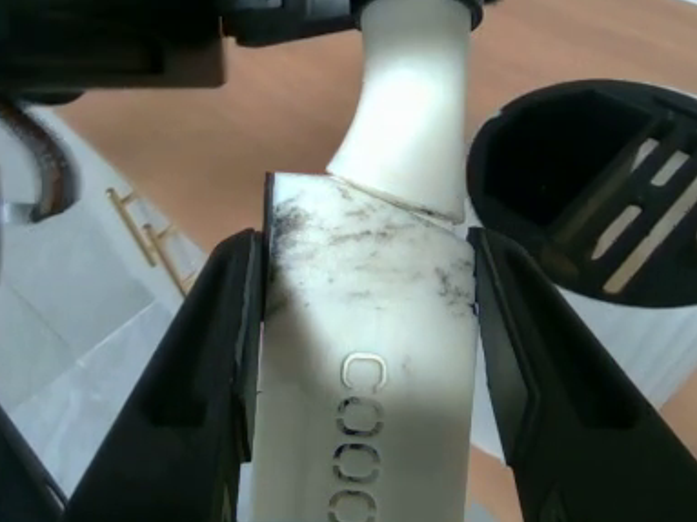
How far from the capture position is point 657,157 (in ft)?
0.93

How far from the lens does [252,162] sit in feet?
1.86

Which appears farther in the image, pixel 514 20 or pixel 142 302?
pixel 142 302

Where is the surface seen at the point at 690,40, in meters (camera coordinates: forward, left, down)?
(0.614, -0.346, -0.223)

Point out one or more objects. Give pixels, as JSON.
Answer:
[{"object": "scuffed flat blade", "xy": [361, 355]}]

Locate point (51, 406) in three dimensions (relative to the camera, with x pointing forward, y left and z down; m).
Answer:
(1.242, 0.633, 0.311)

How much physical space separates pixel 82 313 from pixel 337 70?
0.84 metres

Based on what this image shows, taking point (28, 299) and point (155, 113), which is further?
point (28, 299)

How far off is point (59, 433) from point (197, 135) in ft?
2.95

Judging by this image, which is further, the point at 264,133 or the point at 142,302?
the point at 142,302

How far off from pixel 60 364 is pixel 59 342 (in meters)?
0.06

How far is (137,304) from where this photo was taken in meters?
1.31

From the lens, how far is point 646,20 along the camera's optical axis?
640 millimetres

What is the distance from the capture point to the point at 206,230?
1.701ft

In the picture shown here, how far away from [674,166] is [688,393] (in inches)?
7.27

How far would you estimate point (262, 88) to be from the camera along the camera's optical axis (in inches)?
25.10

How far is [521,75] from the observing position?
606 mm

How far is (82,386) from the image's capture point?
126.2 cm
